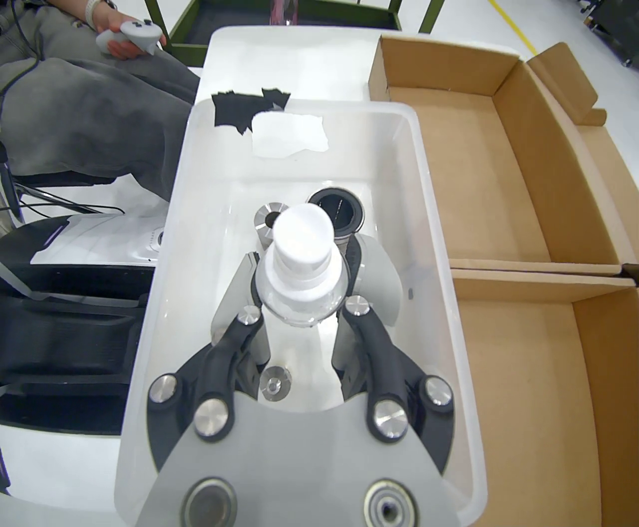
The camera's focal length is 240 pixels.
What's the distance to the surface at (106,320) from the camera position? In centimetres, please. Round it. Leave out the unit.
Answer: 51
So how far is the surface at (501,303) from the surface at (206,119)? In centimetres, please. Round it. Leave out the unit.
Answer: 35
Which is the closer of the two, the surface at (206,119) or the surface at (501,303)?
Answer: surface at (206,119)
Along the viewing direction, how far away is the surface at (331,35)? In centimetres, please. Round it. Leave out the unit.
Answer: 40
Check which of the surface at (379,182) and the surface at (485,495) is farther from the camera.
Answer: surface at (379,182)
